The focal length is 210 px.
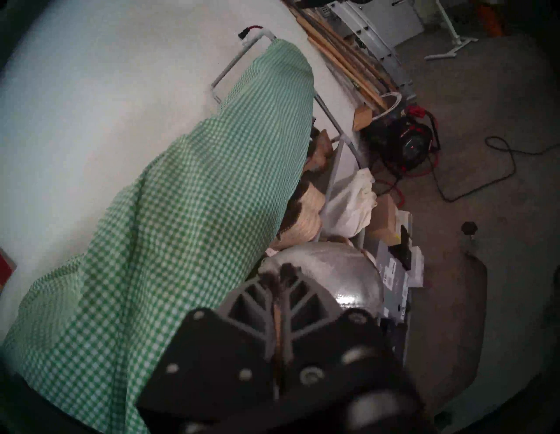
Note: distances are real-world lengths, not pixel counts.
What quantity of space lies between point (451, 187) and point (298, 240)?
1.089 meters

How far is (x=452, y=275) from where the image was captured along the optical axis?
2.554ft

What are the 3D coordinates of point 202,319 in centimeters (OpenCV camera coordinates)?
(-2.9, 4.0, 7.8)

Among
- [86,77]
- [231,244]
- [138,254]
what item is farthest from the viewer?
[86,77]

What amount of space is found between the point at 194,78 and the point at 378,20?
12.408 ft

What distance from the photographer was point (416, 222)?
105.5 cm

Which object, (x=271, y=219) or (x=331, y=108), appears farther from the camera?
(x=331, y=108)

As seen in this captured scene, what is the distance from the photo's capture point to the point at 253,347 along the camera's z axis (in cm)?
6.6

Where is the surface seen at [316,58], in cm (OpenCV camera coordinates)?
(27.3, -112.7, 140.5)

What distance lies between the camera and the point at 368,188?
0.594 meters

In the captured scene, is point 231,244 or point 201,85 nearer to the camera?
point 231,244

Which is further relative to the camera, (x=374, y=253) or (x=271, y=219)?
(x=374, y=253)

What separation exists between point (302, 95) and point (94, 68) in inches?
21.87

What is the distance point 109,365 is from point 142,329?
36mm

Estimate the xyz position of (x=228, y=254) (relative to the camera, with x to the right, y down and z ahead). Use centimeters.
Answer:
(-4.9, 3.8, 20.5)

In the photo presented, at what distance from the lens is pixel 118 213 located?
169 millimetres

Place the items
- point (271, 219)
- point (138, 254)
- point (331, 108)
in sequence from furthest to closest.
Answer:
point (331, 108) → point (271, 219) → point (138, 254)

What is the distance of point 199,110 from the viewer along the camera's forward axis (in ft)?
2.120

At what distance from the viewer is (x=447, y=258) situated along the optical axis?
83.4cm

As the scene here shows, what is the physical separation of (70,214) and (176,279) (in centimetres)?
40.4

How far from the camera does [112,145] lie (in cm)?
45.1

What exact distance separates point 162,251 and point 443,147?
1593mm

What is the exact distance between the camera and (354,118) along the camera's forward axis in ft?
5.221
